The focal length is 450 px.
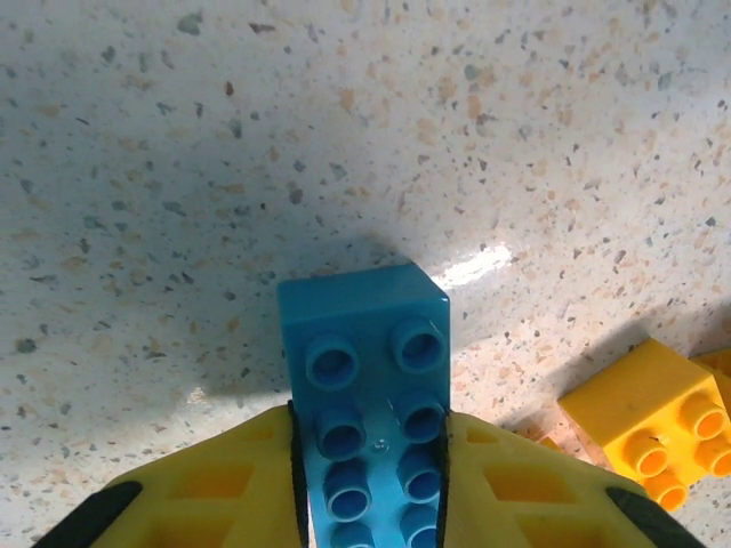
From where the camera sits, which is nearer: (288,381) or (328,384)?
(328,384)

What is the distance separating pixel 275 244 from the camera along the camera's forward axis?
0.09 m

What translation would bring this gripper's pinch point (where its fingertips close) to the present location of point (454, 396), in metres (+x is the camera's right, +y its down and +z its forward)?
(0.022, -0.002, 0.022)

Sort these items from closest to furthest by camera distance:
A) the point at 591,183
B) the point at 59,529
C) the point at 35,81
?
the point at 59,529, the point at 35,81, the point at 591,183

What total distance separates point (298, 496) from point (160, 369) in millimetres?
42

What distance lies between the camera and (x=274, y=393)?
4.11 inches

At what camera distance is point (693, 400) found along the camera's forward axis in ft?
0.35

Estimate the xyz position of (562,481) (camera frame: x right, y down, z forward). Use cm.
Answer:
(2.9, 3.0, 6.4)

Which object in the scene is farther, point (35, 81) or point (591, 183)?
point (591, 183)

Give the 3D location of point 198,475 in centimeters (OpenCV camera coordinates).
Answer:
(-2.6, 3.2, 6.9)

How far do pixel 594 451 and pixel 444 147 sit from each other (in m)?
0.09

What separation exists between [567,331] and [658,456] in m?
0.04

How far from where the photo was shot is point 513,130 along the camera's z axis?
0.309 ft

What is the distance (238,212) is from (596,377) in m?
0.10

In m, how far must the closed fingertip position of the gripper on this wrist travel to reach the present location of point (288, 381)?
0.02

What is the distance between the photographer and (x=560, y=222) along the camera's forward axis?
4.08 inches

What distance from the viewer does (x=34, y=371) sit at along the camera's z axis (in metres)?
0.09

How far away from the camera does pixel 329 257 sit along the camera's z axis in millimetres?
96

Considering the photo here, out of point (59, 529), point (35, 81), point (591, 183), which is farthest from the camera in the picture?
point (591, 183)

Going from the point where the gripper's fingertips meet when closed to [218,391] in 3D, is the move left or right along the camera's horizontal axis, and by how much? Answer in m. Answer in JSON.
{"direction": "left", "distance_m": 0.035}

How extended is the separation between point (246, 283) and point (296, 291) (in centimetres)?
1.2

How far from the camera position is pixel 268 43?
0.08 metres

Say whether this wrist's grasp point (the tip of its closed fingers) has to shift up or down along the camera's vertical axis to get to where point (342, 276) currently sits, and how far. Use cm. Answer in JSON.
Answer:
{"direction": "up", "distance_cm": 3.3}

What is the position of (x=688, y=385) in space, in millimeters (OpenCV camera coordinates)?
(78, 27, 106)

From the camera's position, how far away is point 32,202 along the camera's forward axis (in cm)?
8.1

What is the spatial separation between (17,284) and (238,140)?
0.05m

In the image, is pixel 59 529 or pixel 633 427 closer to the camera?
pixel 59 529
